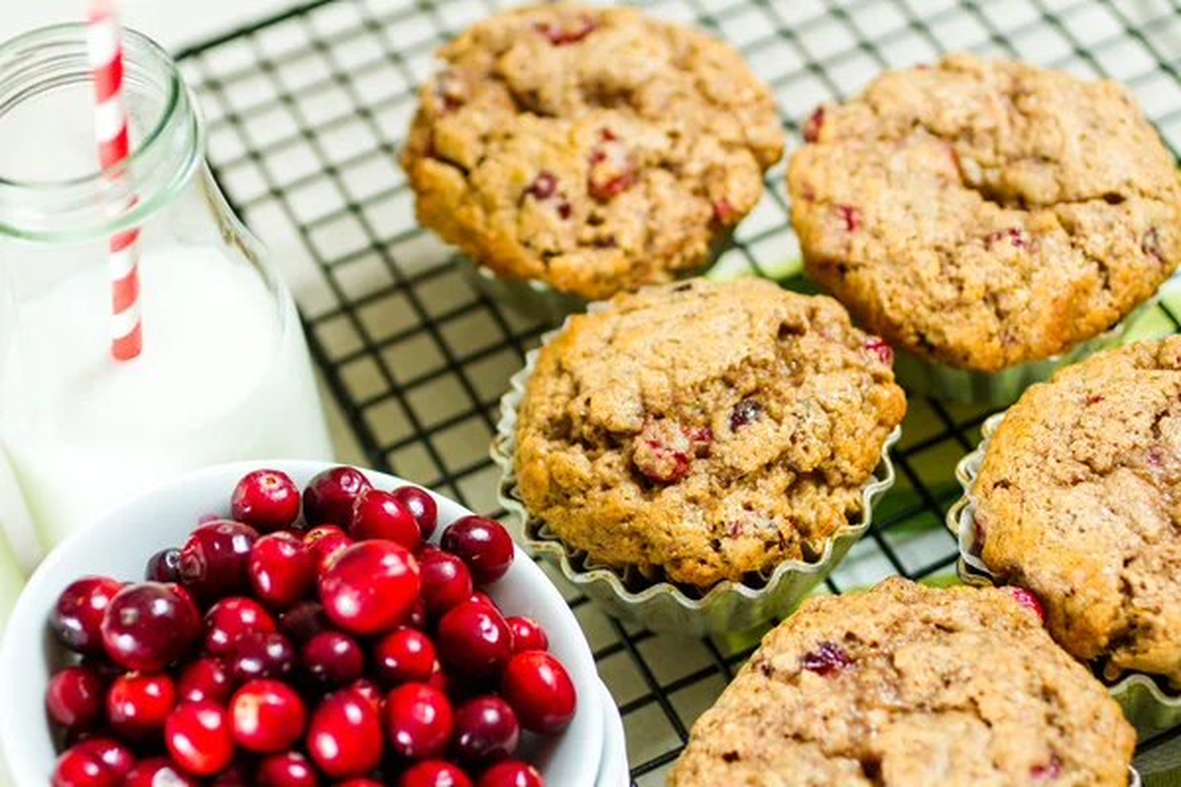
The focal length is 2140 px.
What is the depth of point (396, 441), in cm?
45.5
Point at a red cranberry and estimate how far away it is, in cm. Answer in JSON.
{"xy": [371, 587], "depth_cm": 33.0}
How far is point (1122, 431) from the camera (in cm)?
38.0
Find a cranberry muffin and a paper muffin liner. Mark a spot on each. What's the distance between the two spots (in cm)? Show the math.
Cranberry muffin: pixel (703, 427), depth ≈ 39.6 cm
Paper muffin liner: pixel (658, 591), depth ≈ 38.9 cm
Difference across the image ≈ 3.1 cm
Depth difference = 39.6 - 38.9 = 0.7 cm
Straight-line distance = √(difference across the image² + depth difference²) = √(3.1² + 0.7²) = 3.2 cm
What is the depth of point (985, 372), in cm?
41.7
